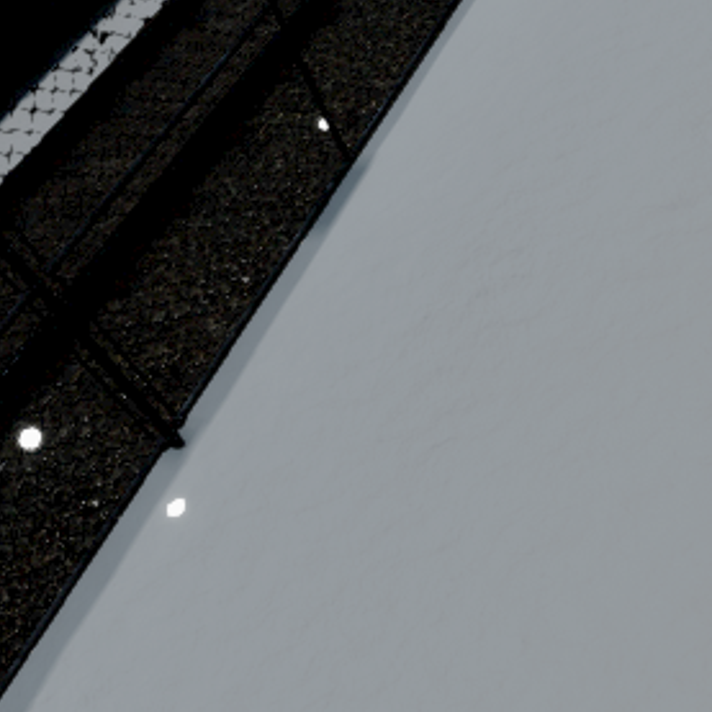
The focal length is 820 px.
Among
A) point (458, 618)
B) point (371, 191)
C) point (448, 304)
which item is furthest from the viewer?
point (371, 191)

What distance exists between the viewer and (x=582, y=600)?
2994 mm

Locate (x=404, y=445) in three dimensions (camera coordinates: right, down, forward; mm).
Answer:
(216, 437, 3852)

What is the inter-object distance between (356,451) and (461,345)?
2.43 ft

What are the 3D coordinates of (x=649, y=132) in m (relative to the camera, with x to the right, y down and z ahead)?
(1.51, -1.14, 4.54)

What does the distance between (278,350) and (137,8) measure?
6851mm

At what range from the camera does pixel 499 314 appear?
13.4 ft

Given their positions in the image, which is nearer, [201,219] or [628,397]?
[628,397]

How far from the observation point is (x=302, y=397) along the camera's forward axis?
4096 millimetres

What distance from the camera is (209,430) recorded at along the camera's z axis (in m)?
4.04

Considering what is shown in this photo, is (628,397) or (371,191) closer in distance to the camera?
(628,397)

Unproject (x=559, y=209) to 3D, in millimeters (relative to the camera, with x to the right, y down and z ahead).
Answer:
(999, -711, 4291)

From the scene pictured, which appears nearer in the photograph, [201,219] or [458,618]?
[458,618]

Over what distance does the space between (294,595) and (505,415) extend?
4.09 feet

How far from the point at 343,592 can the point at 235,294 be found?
6.38 ft

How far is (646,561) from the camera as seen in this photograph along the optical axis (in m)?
3.00

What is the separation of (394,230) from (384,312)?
574 mm

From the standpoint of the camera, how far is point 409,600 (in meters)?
3.30

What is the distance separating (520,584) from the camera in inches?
124

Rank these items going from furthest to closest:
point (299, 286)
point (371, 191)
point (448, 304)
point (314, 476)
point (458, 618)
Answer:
1. point (371, 191)
2. point (299, 286)
3. point (448, 304)
4. point (314, 476)
5. point (458, 618)

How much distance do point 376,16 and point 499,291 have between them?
314 cm

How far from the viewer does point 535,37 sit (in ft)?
17.4

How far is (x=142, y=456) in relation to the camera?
3871 millimetres
